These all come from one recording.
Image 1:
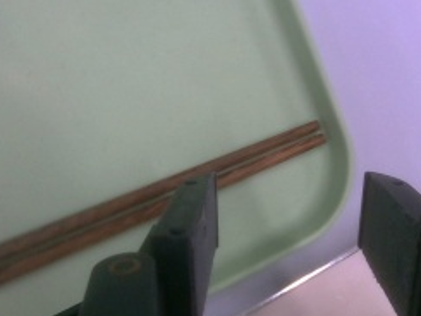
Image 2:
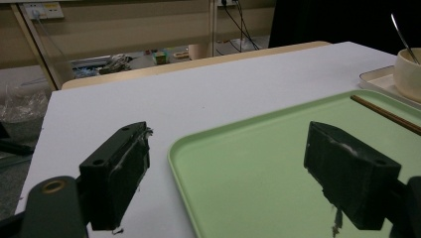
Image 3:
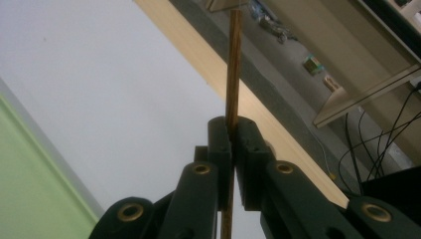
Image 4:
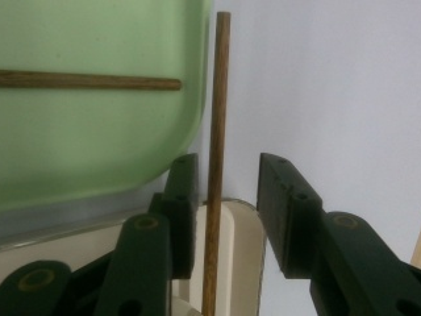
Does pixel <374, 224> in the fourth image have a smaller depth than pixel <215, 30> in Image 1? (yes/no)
no

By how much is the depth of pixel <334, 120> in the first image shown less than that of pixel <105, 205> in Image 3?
2.7 inches

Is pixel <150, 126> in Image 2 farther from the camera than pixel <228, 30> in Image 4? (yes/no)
yes

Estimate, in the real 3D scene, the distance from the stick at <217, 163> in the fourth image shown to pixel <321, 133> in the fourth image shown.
3.6 inches

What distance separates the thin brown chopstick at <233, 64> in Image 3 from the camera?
3.5 inches

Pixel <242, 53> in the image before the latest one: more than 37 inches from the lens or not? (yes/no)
yes

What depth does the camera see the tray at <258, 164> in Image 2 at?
10.1 inches

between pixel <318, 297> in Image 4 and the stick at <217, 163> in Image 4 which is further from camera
the stick at <217, 163> in Image 4

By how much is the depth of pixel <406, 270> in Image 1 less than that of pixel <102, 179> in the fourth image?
1.3 inches

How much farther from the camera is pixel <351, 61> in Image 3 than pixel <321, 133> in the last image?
44.2 inches

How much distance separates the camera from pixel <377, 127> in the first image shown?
6.4 inches

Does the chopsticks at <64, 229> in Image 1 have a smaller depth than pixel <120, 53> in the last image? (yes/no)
no

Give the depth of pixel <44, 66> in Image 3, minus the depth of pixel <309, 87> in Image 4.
4.2 inches

